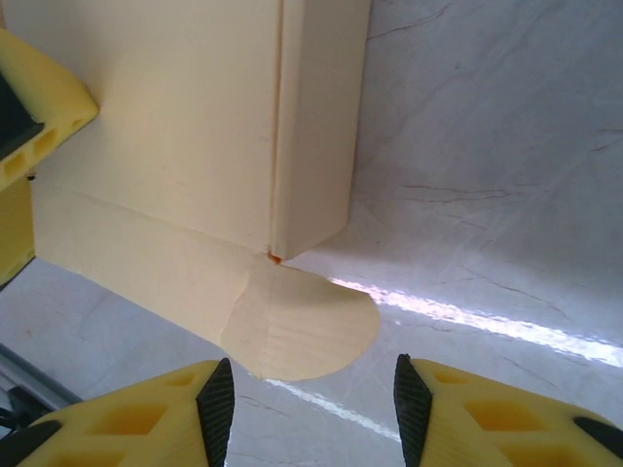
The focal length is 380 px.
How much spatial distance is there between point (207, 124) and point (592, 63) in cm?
10.1

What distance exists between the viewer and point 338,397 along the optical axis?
169 mm

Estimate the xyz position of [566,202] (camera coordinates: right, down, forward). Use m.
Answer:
(0.071, -0.009, 0.104)

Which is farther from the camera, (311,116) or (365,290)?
(365,290)

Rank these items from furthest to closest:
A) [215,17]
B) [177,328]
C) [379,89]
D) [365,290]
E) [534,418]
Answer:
[177,328]
[365,290]
[379,89]
[215,17]
[534,418]

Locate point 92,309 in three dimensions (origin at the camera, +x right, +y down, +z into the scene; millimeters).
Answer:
(-155, 54, 274)

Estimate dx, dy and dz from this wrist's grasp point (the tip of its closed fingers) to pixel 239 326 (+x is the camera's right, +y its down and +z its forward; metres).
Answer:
(-0.023, -0.006, 0.030)

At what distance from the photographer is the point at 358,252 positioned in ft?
0.471

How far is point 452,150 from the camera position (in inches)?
4.58

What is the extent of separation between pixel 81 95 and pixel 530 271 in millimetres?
156

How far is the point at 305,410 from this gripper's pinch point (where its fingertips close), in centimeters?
10.2

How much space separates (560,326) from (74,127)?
0.168 metres

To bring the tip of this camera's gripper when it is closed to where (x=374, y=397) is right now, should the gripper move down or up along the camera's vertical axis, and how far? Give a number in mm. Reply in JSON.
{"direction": "down", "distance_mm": 32}

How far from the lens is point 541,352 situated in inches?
4.65

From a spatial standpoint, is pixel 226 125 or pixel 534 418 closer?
pixel 534 418

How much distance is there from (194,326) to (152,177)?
54 mm

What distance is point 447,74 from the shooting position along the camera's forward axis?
111 millimetres

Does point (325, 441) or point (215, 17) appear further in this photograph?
point (325, 441)

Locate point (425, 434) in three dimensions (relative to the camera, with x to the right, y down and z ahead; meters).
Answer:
(0.022, 0.036, 0.069)

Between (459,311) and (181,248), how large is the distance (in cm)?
9.7

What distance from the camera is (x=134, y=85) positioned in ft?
0.405

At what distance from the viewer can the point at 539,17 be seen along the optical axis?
9.6 centimetres

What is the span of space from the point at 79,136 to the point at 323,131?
0.099 metres

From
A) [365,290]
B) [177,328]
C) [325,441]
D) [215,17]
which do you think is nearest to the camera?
[215,17]

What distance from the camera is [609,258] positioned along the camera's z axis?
0.336ft

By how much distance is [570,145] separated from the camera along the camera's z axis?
0.100 m

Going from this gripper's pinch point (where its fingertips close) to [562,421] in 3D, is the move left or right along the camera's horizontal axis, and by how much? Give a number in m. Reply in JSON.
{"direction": "right", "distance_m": 0.039}
